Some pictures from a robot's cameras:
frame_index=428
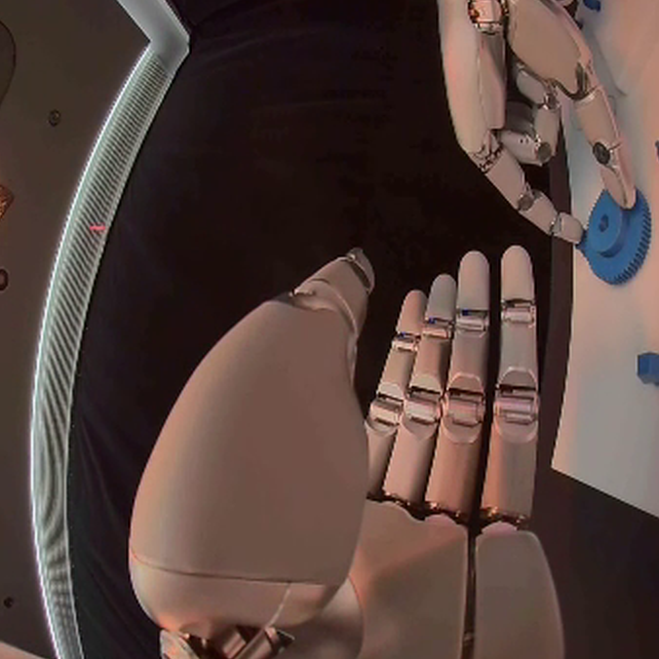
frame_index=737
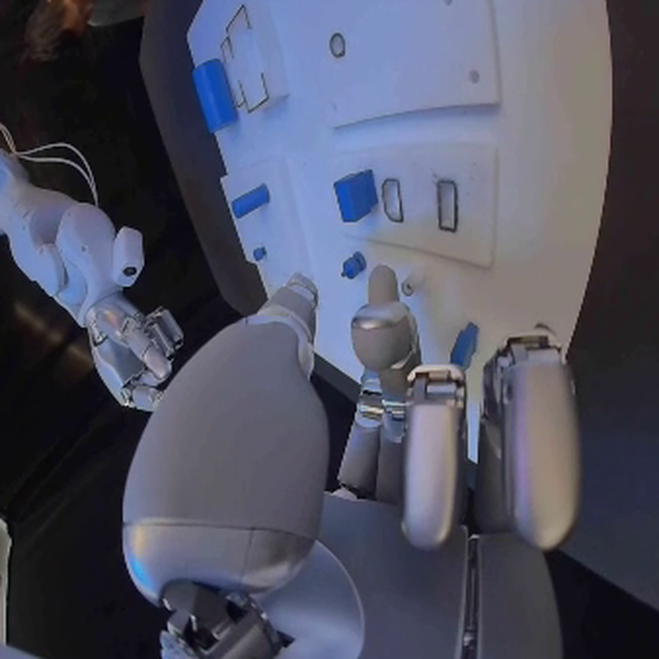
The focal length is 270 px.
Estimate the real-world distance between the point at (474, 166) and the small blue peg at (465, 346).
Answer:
88 mm
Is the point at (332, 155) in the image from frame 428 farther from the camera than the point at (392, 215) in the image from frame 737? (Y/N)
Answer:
Y
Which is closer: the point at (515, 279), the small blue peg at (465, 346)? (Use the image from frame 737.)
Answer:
The point at (515, 279)
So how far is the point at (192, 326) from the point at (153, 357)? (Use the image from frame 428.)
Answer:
209 mm
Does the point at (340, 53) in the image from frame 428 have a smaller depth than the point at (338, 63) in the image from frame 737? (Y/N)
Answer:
N
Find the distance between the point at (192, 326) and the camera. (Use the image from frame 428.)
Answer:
760 mm
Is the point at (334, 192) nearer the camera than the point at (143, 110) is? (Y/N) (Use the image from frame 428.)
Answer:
Y
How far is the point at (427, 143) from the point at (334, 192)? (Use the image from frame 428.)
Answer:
275 mm
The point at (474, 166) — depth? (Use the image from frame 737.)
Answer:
112 mm
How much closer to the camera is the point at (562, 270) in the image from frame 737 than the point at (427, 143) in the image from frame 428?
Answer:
513 mm
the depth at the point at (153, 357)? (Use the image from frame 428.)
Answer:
801 mm
